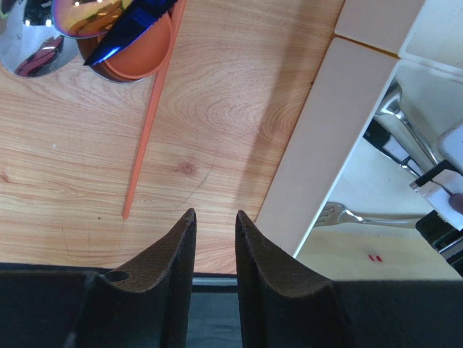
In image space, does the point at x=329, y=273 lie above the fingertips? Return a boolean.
false
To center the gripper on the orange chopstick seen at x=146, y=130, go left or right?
left
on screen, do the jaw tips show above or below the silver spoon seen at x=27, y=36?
below
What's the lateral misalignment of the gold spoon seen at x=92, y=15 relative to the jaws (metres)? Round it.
left by 0.06 m
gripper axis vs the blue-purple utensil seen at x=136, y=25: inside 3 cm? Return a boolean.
false
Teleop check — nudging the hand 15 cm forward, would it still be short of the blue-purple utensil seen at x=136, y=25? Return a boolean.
false
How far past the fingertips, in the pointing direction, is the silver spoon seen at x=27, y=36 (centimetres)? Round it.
7 cm
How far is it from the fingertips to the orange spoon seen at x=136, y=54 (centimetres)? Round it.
10 cm
